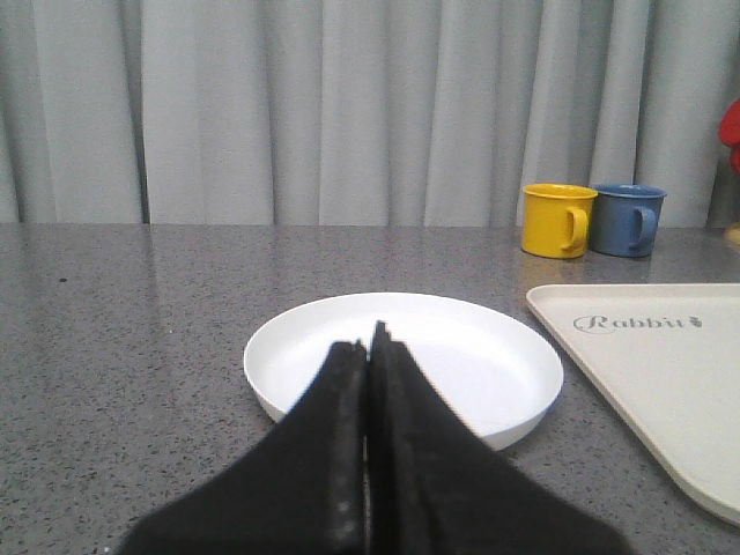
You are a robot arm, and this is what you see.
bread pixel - Not found
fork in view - NO
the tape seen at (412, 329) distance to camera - Not in frame
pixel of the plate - (463, 360)
